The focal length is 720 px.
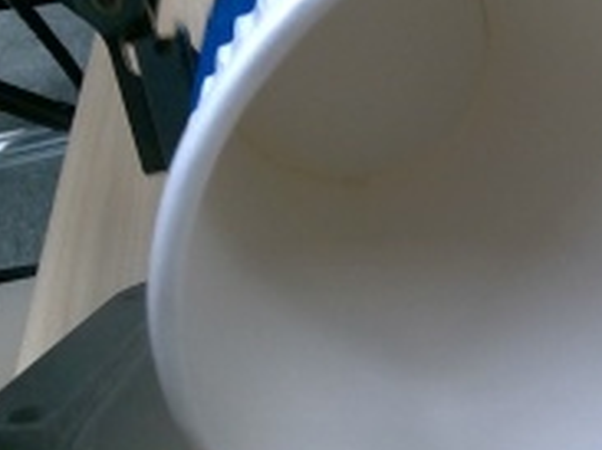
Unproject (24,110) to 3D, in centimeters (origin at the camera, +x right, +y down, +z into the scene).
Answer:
(-45.2, -19.2, 132.9)

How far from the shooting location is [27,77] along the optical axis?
1493 millimetres

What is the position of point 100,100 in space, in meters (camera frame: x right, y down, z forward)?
(-0.081, -0.052, 0.325)

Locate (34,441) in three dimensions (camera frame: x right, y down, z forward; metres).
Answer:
(-0.022, 0.019, 0.065)

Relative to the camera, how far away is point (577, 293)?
0.351 feet

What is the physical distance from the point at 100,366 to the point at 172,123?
0.059 m

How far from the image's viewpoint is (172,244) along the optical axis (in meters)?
0.069

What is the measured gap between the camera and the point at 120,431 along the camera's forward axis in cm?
7.4

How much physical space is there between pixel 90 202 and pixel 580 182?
0.696 feet

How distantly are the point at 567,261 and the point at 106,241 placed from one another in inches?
7.54

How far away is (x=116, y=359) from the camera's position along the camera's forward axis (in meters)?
0.077

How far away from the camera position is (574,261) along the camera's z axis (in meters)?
0.108

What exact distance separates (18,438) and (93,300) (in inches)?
7.46

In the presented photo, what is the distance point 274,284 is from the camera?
11.0cm

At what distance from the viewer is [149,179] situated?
28.4cm

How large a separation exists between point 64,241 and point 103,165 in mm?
38

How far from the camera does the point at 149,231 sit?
0.265 m
